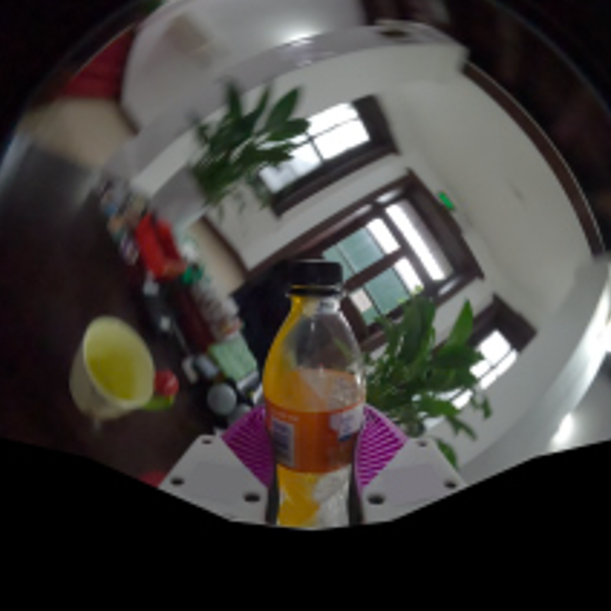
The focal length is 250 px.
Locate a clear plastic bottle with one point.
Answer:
(315, 399)

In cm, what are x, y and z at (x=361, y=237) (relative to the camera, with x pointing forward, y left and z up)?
(372.8, -86.3, 104.5)

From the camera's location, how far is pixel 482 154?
1.850 metres

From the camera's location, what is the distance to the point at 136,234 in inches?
18.14

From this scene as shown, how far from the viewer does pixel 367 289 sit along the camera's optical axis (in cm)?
370.6

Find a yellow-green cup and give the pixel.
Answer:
(113, 361)

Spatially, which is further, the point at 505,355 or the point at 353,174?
the point at 353,174

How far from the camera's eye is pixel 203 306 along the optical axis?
0.511m

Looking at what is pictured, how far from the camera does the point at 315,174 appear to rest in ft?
11.393

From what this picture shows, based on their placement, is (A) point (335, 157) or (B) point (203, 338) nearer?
(B) point (203, 338)

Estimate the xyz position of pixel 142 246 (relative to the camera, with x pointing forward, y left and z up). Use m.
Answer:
(0.456, 0.358, 0.127)

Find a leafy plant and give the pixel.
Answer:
[249, 139]

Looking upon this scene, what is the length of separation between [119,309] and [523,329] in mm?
3698

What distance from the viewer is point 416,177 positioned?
3139 millimetres

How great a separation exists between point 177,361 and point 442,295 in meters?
3.440

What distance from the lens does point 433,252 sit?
3.455 meters

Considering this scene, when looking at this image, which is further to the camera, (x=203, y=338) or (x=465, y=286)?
(x=465, y=286)

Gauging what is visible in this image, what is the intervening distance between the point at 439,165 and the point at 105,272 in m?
3.940

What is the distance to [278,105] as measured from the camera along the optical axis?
1.827 ft

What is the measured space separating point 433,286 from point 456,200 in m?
1.399
